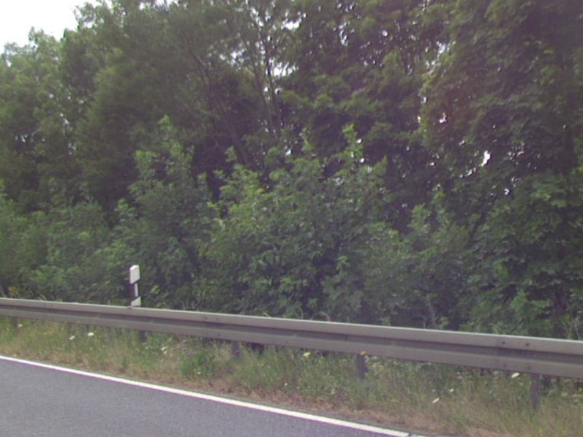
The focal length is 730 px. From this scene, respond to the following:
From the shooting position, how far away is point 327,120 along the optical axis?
1690cm

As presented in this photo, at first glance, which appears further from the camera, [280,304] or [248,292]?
[248,292]

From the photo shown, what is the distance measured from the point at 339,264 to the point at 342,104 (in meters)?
6.38

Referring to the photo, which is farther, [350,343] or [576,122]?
[576,122]

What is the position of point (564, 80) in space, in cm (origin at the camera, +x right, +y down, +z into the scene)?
(366, -180, 986)

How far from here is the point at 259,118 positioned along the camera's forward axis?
77.6ft

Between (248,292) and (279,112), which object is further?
(279,112)

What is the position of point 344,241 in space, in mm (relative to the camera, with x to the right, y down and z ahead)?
(808, 344, 11041)

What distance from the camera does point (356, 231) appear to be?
1028 centimetres

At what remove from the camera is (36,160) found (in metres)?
31.6

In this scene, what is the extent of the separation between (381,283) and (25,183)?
948 inches

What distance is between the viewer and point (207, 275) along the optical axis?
1241 cm

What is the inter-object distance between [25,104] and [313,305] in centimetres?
2353

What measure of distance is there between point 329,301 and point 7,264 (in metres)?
11.1

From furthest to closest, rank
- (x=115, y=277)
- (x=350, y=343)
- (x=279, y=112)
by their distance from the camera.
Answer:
(x=279, y=112), (x=115, y=277), (x=350, y=343)

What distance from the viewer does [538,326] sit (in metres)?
7.99

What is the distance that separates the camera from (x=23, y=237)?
20.0 metres

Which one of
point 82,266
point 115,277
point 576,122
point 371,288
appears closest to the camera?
point 576,122

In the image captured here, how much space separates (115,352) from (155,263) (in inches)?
156

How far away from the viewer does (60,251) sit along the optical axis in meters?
17.0

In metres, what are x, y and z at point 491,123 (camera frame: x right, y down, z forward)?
(2.31, -1.05, 8.45)

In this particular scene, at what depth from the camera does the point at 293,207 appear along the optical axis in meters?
11.8

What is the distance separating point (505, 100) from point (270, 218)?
177 inches
